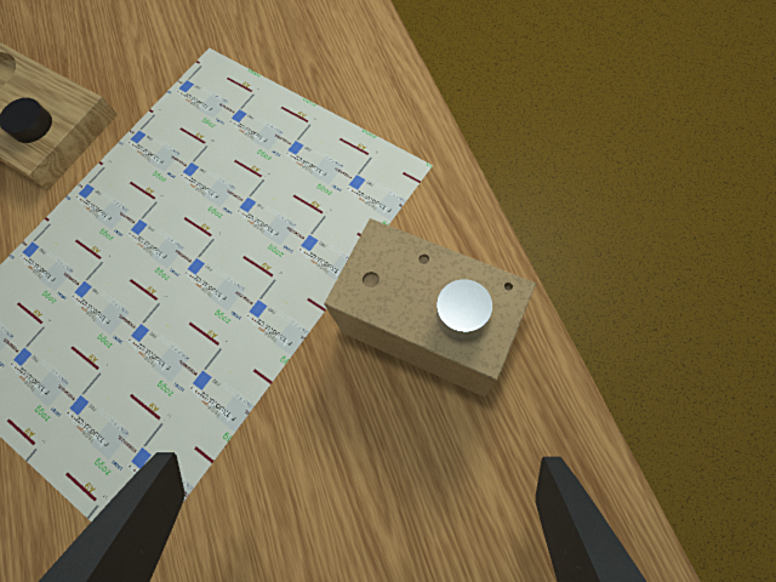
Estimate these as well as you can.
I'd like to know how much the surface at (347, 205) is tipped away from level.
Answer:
Around 0°
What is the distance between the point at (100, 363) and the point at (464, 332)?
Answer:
Around 0.23 m
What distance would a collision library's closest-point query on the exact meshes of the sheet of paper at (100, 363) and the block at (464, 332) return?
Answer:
Around 0.01 m
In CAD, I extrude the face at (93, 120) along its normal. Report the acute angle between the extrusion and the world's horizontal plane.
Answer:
Around 0°
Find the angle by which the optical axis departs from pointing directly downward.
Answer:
Around 20°
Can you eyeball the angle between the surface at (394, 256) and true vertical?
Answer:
Around 90°
